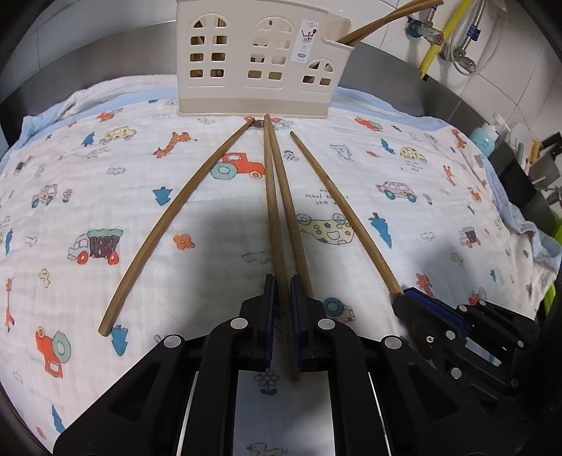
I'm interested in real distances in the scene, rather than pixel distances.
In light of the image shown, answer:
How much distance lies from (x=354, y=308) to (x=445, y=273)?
0.113 metres

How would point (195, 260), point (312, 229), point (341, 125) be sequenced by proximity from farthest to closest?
point (341, 125) → point (312, 229) → point (195, 260)

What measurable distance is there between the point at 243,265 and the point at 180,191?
3.00 inches

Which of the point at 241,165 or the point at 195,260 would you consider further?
the point at 241,165

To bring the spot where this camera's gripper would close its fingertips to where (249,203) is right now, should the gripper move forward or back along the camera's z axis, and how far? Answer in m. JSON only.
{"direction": "forward", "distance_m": 0.026}

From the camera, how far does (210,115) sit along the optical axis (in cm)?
21.2

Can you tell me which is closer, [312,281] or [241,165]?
[312,281]

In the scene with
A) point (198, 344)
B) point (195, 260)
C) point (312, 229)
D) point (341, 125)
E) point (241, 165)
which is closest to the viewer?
point (198, 344)

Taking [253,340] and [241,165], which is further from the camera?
[241,165]

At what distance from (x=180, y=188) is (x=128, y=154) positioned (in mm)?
80

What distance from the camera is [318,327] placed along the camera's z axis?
76 mm

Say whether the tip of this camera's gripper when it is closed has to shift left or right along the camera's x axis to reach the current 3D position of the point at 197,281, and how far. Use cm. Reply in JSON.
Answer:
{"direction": "left", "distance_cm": 5.1}

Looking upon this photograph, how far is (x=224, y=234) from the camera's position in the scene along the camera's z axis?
0.456ft

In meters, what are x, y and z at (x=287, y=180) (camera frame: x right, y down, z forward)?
(0.003, -0.038, 0.175)

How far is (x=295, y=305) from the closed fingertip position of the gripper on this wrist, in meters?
0.038

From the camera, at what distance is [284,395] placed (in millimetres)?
92

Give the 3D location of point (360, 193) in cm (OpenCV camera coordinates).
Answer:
(7.0, -3.0, 18.6)

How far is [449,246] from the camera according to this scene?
180 millimetres

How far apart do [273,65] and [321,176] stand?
0.130m

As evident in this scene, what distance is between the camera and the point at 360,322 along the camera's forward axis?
0.123 meters

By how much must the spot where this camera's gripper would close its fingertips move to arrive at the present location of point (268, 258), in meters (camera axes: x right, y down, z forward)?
(-0.009, -0.015, 0.006)

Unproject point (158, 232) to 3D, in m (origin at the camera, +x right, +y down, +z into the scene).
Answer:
(-0.083, 0.004, 0.127)

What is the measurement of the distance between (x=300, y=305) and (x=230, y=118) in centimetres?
20.9

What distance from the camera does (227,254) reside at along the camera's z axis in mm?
132

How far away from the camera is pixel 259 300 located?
98 millimetres

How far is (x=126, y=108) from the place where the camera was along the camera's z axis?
20.1 centimetres

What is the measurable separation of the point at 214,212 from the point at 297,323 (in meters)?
0.098
